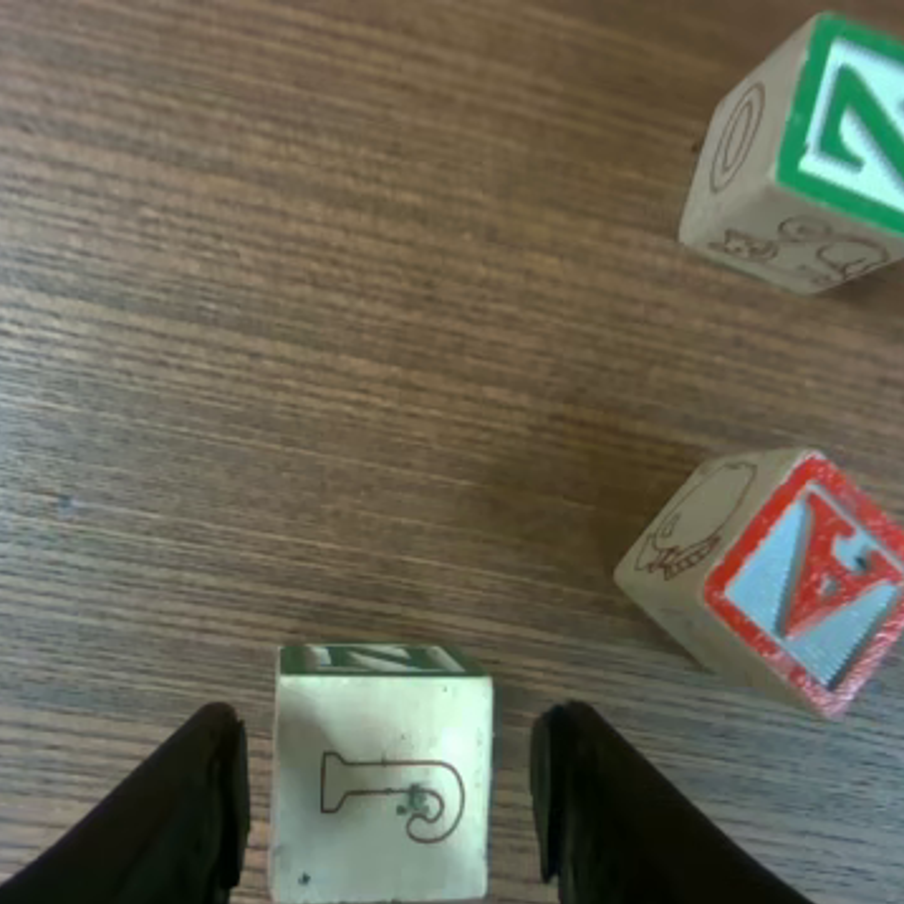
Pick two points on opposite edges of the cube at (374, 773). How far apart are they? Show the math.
Real size ≈ 3.0 cm
Edge pixels: (273, 773), (491, 773)
Size in pixels = 491 - 273 = 218 px
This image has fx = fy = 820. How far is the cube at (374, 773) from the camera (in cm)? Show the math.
Distance = focal length × real size / size in pixels = 820 × 3.0 / 218 = 11.3 cm
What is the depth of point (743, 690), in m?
0.151
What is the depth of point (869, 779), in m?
0.153
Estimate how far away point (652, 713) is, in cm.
14.8
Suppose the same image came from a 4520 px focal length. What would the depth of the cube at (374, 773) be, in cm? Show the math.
Distance = focal length × real size / size in pixels = 4520 × 3.0 / 218 = 62.2 cm
